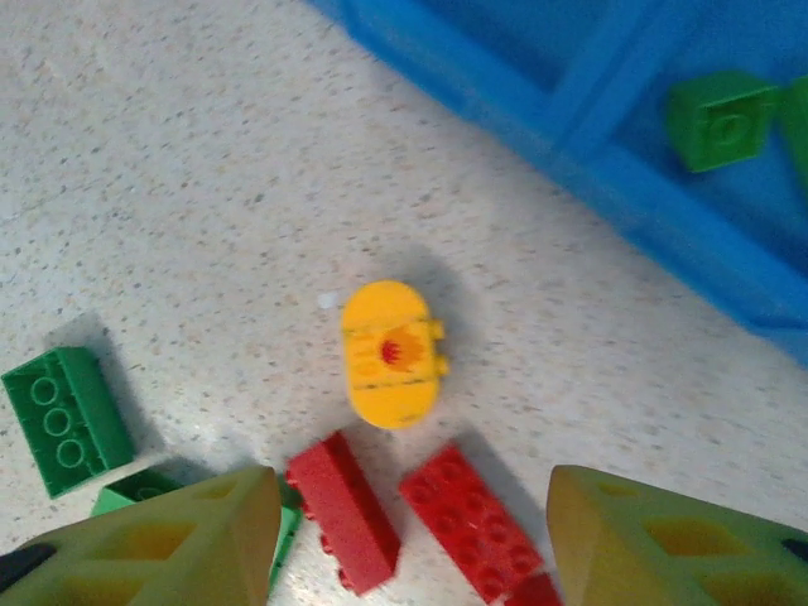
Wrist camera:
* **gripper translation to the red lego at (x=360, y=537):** left 2 cm, down 10 cm and forward 7 cm
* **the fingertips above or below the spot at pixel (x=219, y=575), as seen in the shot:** above
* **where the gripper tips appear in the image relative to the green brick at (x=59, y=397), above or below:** below
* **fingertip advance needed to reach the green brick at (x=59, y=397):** 12 cm
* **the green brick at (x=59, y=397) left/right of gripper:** left
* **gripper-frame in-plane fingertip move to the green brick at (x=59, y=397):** left 17 cm and down 7 cm
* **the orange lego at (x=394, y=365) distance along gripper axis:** 11 cm
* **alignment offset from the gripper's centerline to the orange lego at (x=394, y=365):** left 1 cm and down 4 cm
